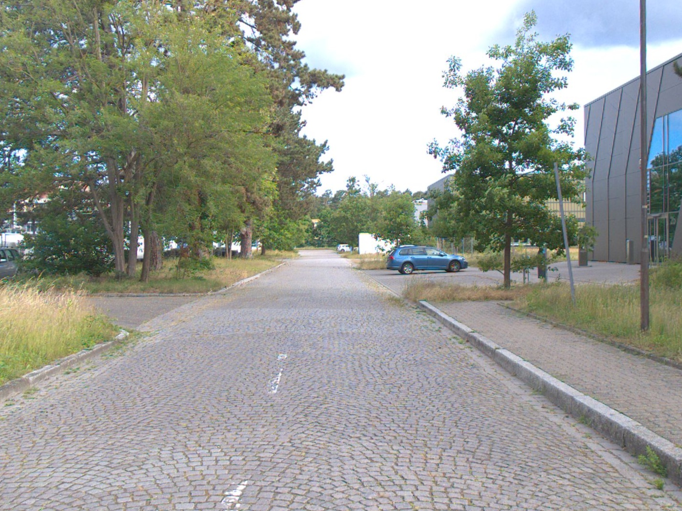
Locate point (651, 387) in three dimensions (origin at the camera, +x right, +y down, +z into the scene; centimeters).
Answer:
(315, 128, 802)

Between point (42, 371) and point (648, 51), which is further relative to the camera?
point (648, 51)

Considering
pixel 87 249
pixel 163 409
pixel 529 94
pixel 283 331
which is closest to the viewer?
pixel 163 409

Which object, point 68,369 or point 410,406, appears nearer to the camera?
point 410,406

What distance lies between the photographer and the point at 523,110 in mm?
22745

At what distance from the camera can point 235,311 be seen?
1836 cm

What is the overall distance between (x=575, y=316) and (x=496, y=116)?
386 inches

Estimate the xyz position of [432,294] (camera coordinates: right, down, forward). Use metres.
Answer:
(2.44, 0.99, 20.77)

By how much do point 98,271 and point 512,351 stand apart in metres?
20.4

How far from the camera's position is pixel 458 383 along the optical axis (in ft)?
29.6

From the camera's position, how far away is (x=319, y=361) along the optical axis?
408 inches

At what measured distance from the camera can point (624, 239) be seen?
4574 cm

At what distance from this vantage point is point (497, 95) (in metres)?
22.0

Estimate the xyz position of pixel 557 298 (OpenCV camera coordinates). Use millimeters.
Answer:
(4348, 820, 15805)

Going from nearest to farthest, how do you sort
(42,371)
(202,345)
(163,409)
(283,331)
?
1. (163,409)
2. (42,371)
3. (202,345)
4. (283,331)

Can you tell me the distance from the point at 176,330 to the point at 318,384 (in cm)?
690

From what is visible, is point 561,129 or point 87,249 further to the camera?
point 87,249

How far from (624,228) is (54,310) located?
40187 millimetres

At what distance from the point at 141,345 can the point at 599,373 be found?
746 centimetres

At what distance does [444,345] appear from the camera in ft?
41.6

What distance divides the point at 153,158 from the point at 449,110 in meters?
9.28

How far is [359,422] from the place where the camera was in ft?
22.4

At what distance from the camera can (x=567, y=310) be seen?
47.6ft
